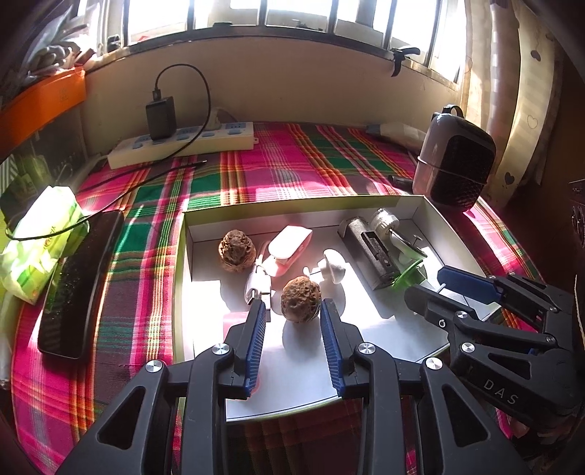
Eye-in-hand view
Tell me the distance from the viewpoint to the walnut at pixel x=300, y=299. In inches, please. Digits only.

5.2

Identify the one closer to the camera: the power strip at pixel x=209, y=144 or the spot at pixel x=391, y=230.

spot at pixel x=391, y=230

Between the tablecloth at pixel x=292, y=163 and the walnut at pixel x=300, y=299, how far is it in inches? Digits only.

8.8

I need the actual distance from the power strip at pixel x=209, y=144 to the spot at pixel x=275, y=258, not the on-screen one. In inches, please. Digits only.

9.3

